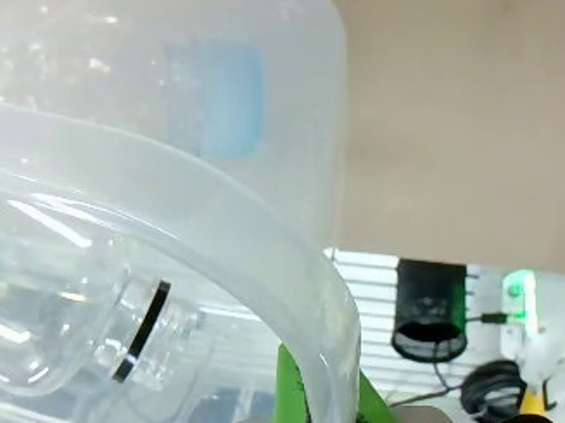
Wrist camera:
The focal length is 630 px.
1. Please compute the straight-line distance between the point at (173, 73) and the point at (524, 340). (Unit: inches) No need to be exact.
It comes to 18 in.
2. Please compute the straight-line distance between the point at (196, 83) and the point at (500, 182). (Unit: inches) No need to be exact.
It comes to 8 in.
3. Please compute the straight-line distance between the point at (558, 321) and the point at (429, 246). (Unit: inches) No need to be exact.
It comes to 8 in.
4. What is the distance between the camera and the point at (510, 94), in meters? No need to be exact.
Looks like 0.36 m.
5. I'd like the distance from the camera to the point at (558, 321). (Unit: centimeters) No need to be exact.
That's 56 cm.
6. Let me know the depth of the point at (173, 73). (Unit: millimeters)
361 mm, roughly.
